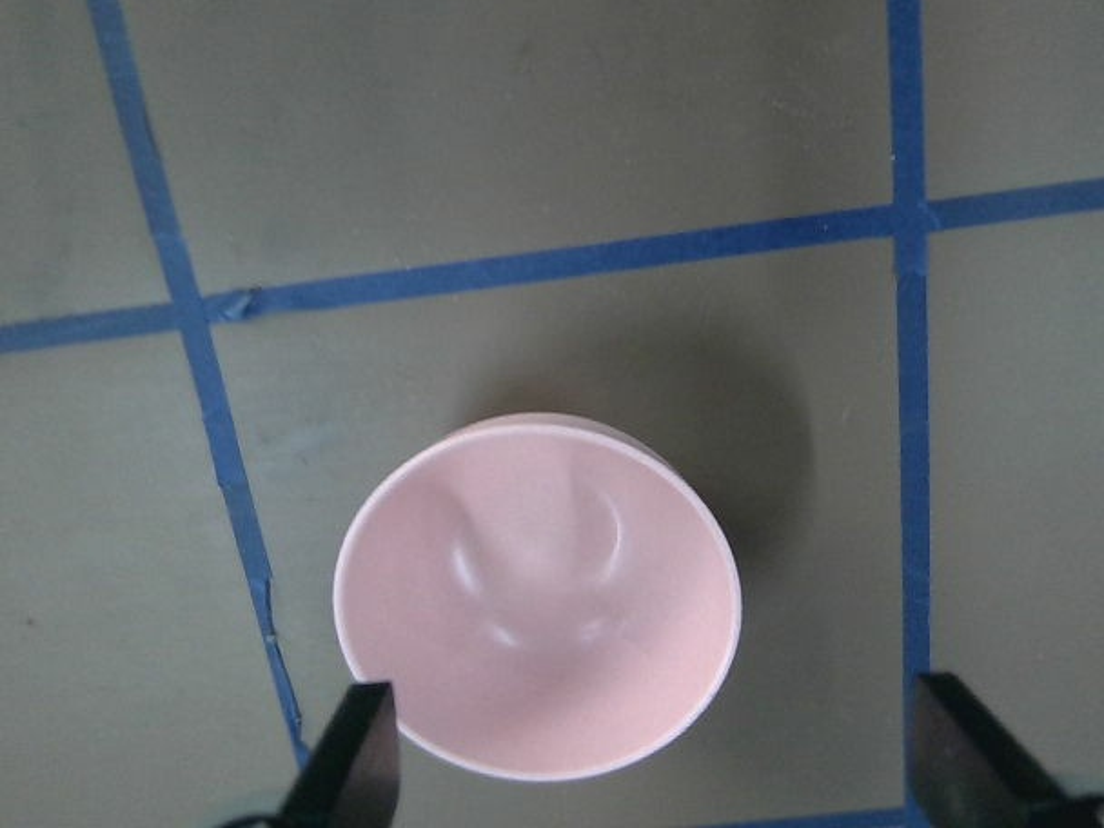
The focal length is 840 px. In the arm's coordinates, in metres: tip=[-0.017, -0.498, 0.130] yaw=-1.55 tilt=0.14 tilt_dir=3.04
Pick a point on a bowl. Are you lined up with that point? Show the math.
Bowl: at (538, 581)
Going straight down, the gripper lands at: (630, 488)
Offset right in the picture ≈ -0.033 m
Offset up in the picture ≈ -0.041 m
Picture right, in the arm's axes = (cos(yaw), sin(yaw)) = (cos(-1.55), sin(-1.55)) = (0.021, -1.000)
Picture up, in the arm's axes = (-sin(yaw), cos(yaw)) = (1.000, 0.021)
Move = offset right * picture right + offset up * picture up = -0.033 * (0.021, -1.000) + (-0.041) * (1.000, 0.021) = (-0.042, 0.032) m
New position = tip + move = (-0.017, -0.498) + (-0.042, 0.032) = (-0.059, -0.466) m
Length of the move = sqrt((-0.042)^2 + 0.032^2) = 0.053 m
Lined up (within 0.02 m)? 0.053 >= 0.02, so no
